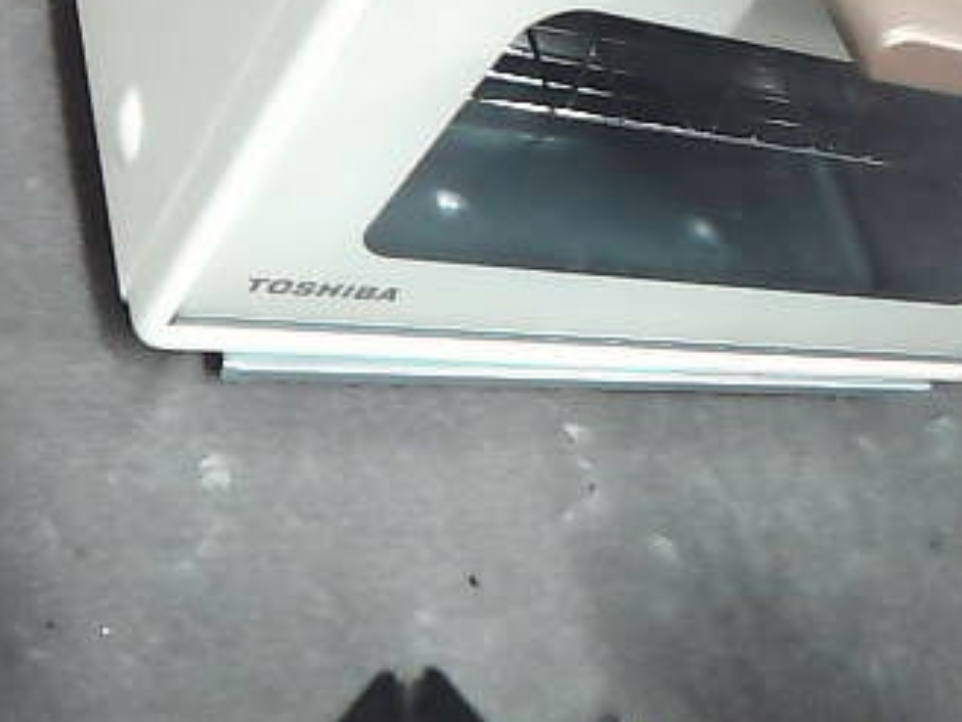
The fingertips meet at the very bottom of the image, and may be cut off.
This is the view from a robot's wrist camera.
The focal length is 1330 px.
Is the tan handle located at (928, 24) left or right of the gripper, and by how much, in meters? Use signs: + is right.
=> 0.090
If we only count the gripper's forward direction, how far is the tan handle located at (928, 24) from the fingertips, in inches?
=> 5.4
